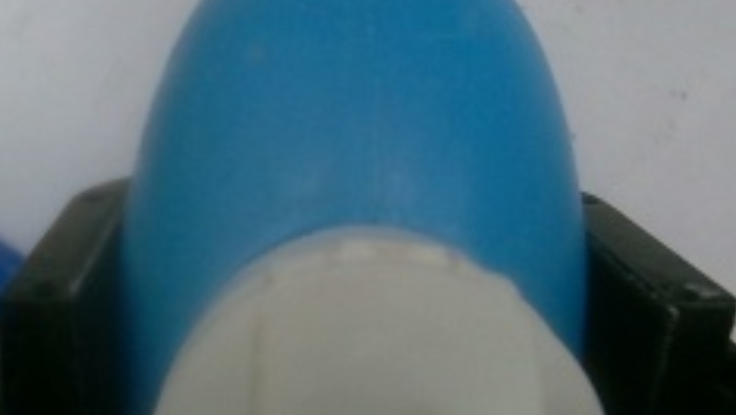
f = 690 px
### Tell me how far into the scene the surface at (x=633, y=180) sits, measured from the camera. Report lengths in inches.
around 13.6 inches

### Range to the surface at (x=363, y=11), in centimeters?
around 8.4 centimeters

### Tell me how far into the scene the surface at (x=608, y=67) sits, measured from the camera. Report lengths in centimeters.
around 33.7 centimeters

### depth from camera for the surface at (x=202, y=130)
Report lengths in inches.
around 3.1 inches

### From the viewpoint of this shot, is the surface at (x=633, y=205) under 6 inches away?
no

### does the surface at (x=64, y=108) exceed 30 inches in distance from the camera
no

